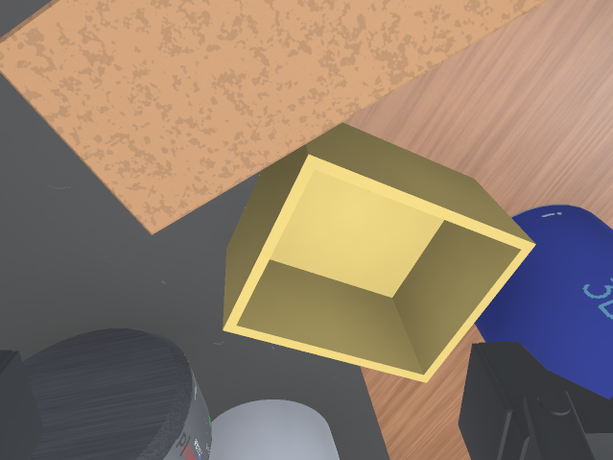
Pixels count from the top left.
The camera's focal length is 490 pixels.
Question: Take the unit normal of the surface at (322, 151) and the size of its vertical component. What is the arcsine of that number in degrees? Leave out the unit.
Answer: 0

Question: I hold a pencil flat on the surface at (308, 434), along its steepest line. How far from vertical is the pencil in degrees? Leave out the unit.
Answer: 6

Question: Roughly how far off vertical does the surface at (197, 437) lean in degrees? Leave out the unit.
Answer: 12

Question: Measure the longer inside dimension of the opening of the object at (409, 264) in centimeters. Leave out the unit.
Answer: 7.1

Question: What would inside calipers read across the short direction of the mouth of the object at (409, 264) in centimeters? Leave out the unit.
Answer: 5.7

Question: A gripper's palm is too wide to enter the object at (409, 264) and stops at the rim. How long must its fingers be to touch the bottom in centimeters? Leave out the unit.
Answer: 4.3

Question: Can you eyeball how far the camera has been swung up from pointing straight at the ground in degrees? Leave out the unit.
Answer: 32

